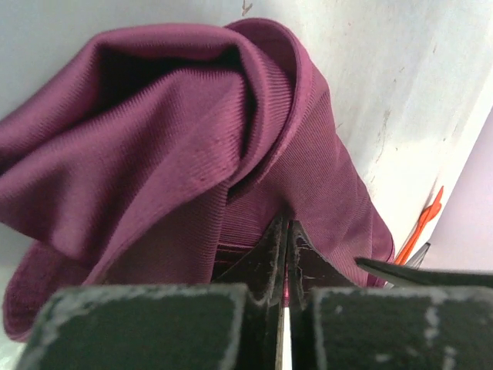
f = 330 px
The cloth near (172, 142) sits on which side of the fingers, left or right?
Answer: left
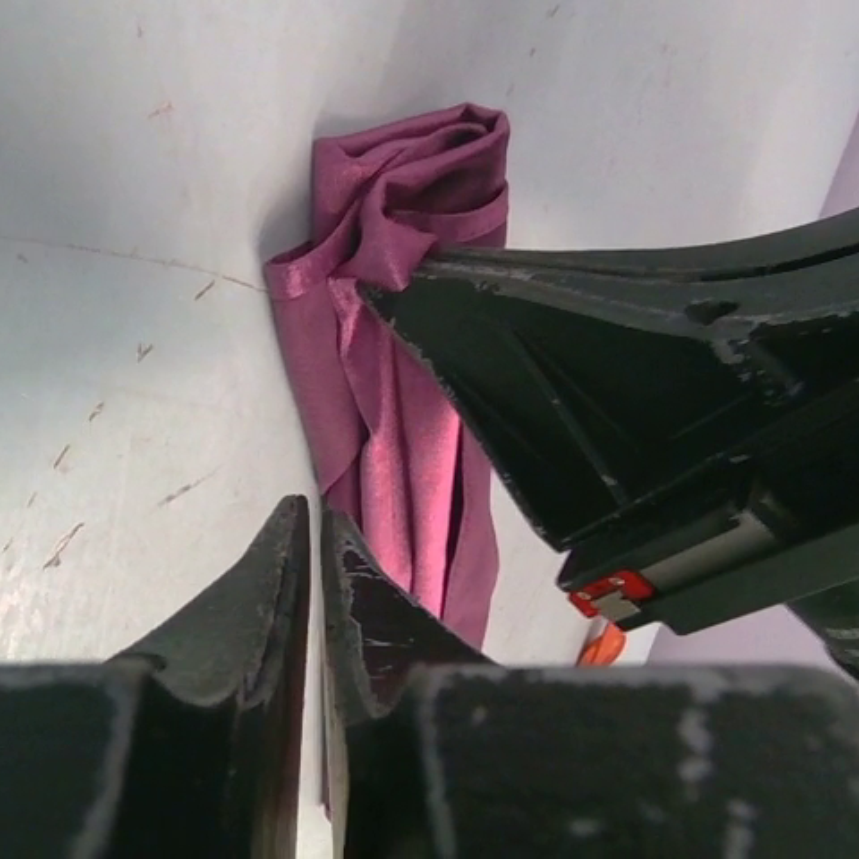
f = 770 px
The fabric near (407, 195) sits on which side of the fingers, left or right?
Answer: right
